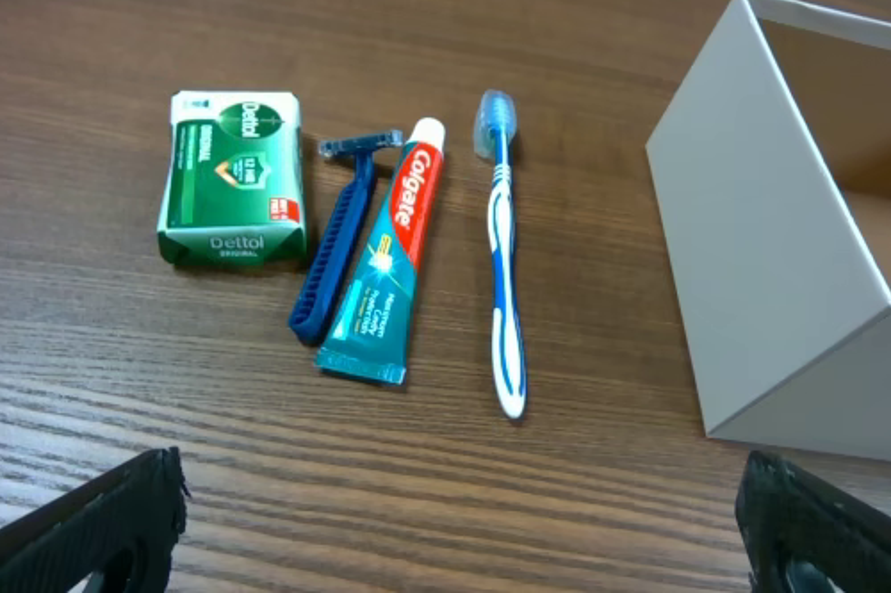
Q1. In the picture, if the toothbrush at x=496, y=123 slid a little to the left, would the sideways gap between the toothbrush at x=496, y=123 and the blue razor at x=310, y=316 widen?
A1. no

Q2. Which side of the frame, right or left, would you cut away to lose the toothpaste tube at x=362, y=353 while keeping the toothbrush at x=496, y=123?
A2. left

